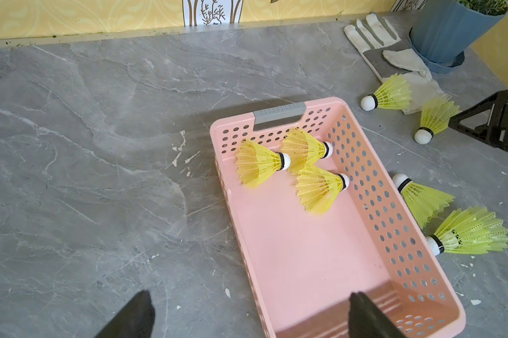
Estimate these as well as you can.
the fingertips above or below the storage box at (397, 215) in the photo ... Below.
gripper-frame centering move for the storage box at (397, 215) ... 19.5cm right, 12.5cm down.
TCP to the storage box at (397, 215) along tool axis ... 20.7cm.
